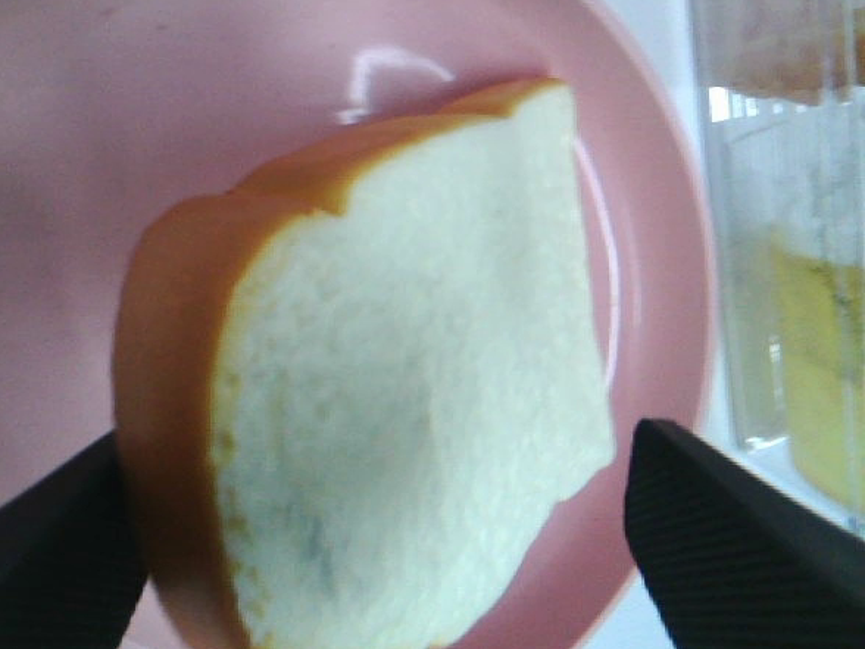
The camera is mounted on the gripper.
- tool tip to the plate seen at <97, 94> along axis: 5.6 centimeters
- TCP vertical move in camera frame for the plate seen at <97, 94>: up
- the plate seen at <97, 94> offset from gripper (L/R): 6.0 centimeters left
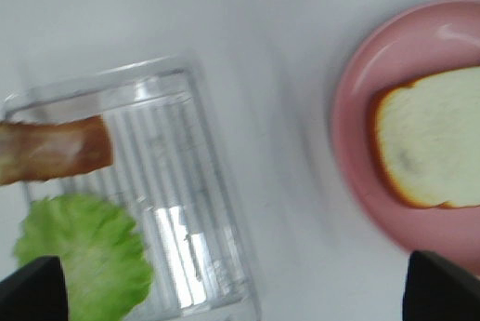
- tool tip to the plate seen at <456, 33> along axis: 25.5 centimeters
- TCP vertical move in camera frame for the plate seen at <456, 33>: up
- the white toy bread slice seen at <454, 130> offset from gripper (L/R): 15.9 centimeters right
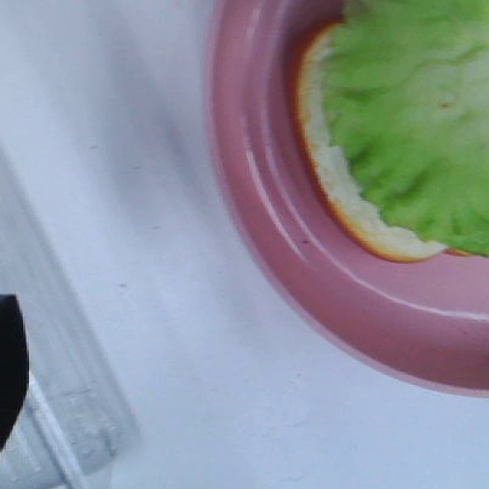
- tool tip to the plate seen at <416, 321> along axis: 10.1 centimeters
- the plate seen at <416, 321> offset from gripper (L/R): 6.4 centimeters right
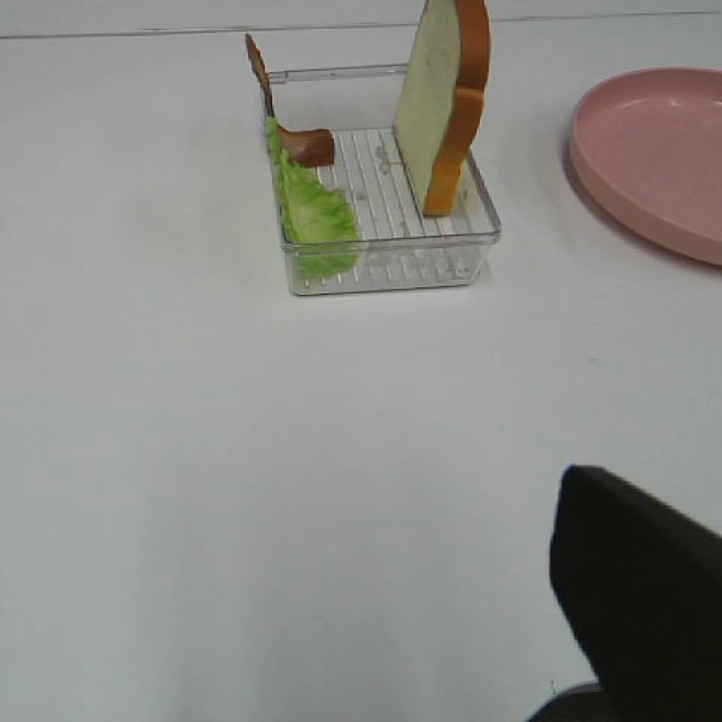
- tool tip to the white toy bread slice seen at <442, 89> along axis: 39.0 centimeters
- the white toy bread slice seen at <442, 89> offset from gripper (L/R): 12.0 centimeters right
